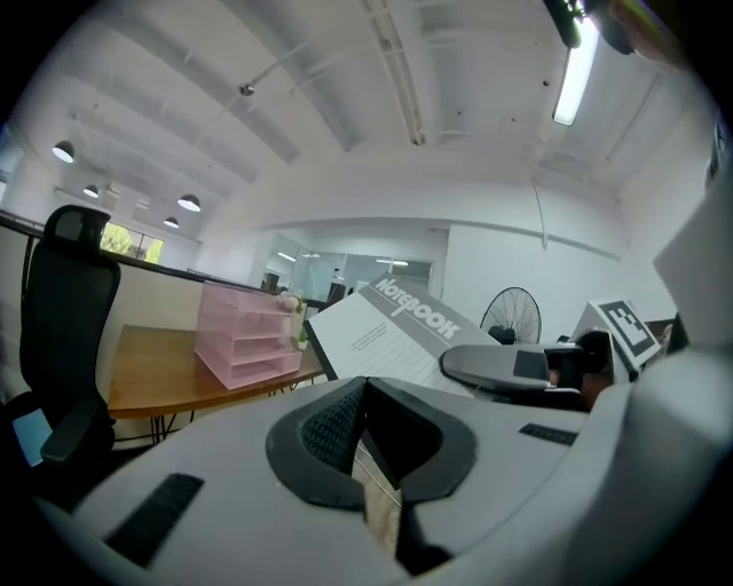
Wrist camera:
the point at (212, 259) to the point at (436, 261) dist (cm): 583
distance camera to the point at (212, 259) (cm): 383
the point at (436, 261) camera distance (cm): 354
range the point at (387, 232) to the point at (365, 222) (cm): 187
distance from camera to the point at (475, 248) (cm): 160
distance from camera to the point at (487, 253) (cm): 155
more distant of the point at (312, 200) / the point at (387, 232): point at (387, 232)
